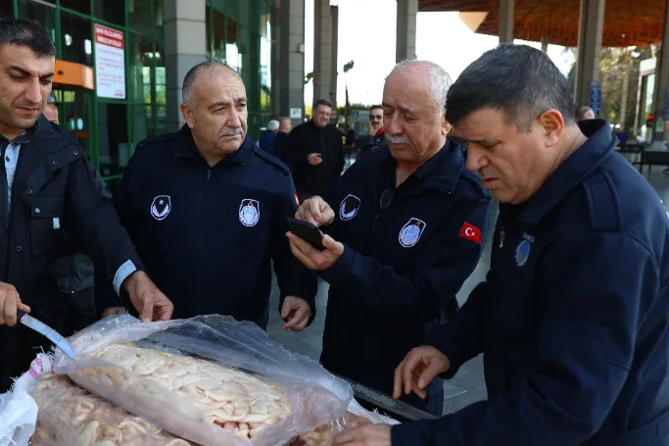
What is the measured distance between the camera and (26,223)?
2.06m

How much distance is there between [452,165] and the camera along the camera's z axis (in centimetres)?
239

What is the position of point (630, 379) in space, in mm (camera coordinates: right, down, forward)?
(616, 329, 1393)

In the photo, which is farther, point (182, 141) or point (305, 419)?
point (182, 141)

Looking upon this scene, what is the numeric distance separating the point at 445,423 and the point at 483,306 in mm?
675

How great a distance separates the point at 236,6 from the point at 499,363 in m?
17.7

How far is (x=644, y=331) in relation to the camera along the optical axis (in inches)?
54.0

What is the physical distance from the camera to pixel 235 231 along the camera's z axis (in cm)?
260

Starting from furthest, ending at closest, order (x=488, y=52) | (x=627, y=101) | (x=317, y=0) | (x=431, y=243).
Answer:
(x=627, y=101), (x=317, y=0), (x=431, y=243), (x=488, y=52)

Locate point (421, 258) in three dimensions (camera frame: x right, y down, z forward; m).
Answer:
(0.31, 0.13, 2.33)

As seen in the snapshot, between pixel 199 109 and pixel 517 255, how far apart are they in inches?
59.4

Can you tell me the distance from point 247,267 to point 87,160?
2.43 feet

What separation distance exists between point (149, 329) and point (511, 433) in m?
0.94

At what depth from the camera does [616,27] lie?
5844 centimetres

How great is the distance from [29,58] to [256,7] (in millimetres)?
19029

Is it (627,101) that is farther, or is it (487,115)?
(627,101)

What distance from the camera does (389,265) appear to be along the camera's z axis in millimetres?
2398

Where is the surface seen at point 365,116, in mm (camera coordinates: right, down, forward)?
(1827, -6358, 39783)

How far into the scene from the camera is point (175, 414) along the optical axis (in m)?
1.15

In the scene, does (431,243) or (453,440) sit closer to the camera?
(453,440)

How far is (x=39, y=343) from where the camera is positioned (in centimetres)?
221

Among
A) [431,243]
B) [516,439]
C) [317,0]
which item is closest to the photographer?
[516,439]

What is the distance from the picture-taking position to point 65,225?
87.7 inches
